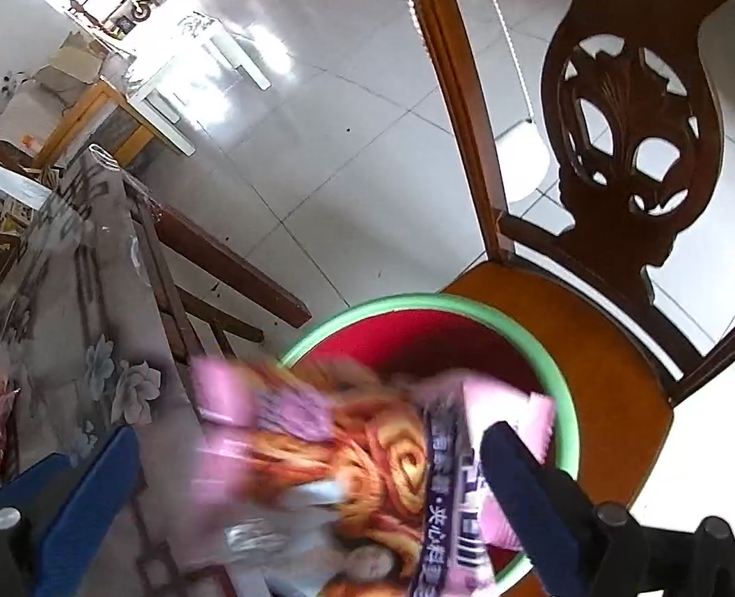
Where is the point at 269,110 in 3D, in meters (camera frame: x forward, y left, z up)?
(1.753, 0.420, 0.843)

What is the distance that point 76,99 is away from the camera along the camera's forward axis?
2.41 m

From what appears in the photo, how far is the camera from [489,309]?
0.29 metres

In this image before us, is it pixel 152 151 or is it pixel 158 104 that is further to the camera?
pixel 152 151

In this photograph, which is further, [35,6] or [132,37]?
[132,37]

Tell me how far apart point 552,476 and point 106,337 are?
0.39 m

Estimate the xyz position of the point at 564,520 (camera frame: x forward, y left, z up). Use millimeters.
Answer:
(69, -40, -42)

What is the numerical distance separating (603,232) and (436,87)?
1209mm

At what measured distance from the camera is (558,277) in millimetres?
548

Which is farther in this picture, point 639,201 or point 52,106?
point 52,106

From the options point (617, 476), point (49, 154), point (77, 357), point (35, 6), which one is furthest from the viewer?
point (35, 6)

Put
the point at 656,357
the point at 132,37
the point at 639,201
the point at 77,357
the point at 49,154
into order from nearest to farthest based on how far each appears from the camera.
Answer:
the point at 639,201 < the point at 77,357 < the point at 656,357 < the point at 49,154 < the point at 132,37

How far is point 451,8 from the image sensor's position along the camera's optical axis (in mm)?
308

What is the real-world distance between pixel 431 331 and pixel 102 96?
1998mm

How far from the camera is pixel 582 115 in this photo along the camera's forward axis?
30.4cm

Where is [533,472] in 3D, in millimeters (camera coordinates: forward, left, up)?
(87, -39, -39)

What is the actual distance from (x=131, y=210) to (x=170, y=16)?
4544 mm

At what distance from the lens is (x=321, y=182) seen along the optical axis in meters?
1.40

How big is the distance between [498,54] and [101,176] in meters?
1.38

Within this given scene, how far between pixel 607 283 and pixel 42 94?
3.42 m

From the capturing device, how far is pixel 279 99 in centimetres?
175.7

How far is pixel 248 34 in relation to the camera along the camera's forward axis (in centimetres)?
230.0

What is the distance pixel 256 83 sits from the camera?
1.87m
